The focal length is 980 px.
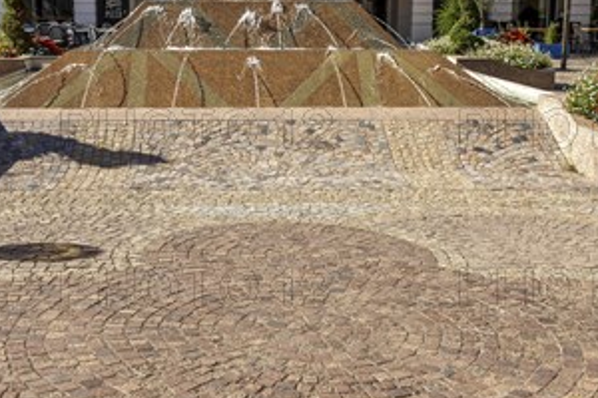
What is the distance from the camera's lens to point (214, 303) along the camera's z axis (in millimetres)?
6373

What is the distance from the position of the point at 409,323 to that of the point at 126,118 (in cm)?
694

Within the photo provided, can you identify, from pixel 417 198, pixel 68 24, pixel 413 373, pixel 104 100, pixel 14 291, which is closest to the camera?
pixel 413 373

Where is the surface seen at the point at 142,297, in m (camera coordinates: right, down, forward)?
(-1.03, 0.65, 6.47)

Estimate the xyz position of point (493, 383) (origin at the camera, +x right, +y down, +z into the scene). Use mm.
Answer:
(1006, 956, 5172)

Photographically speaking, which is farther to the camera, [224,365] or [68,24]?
[68,24]

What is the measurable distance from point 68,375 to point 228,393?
2.88 ft

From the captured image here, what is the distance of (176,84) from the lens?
13.4m

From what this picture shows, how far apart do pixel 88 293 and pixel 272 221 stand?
2.54 m

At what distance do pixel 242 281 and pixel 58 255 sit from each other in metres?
1.58

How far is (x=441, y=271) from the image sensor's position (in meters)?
7.25

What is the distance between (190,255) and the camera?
7.57m

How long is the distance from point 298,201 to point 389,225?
1270mm

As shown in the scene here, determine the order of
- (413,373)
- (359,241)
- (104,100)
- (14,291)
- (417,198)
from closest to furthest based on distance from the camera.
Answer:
1. (413,373)
2. (14,291)
3. (359,241)
4. (417,198)
5. (104,100)

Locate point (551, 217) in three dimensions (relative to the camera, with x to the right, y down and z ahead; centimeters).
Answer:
(230, 17, 910)

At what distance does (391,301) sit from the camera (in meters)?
6.49

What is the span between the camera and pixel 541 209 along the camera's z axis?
30.9 ft

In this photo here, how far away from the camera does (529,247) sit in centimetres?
798

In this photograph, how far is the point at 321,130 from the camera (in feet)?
39.3

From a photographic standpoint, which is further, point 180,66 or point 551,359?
point 180,66

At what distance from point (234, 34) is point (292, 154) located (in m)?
5.10

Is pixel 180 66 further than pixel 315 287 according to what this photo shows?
Yes

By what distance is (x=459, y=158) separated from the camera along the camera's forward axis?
11.4 metres
